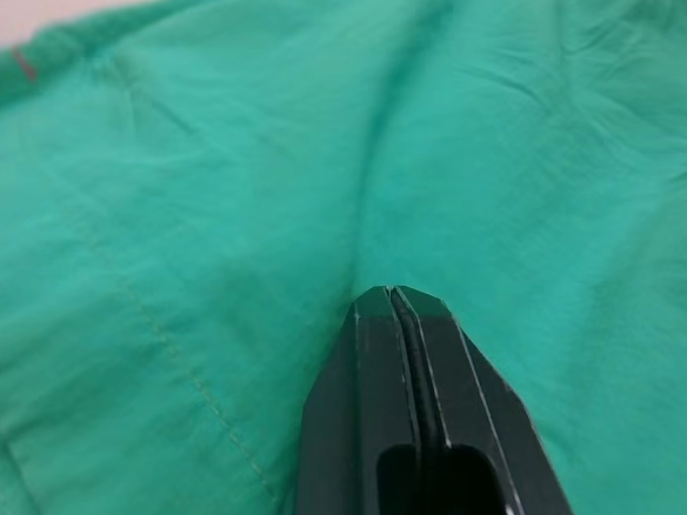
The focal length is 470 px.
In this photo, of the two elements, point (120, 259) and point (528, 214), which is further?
point (528, 214)

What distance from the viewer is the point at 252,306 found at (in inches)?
3.44

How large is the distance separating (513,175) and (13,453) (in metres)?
0.118

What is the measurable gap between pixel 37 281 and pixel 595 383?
11.1cm

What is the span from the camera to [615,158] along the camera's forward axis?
0.135 metres

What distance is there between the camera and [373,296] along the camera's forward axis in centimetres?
7.9

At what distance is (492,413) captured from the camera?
6.1 centimetres

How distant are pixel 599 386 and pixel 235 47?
0.122 metres

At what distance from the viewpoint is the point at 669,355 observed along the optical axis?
0.103 m

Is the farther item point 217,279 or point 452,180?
point 452,180

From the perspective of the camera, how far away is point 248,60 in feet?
0.412

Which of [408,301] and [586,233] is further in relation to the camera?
[586,233]

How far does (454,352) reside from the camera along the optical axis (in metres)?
0.069

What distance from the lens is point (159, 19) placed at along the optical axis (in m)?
0.126

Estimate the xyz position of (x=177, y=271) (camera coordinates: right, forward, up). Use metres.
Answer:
(-0.032, 0.088, -0.003)

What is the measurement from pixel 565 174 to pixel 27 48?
0.139m

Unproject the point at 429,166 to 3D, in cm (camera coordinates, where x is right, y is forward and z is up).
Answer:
(2.2, 11.7, 2.3)

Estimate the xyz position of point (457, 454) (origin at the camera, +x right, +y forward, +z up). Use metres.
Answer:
(0.014, 0.057, -0.024)

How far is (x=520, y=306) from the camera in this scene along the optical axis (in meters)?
0.103

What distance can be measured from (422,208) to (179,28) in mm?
83

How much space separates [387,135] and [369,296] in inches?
2.03
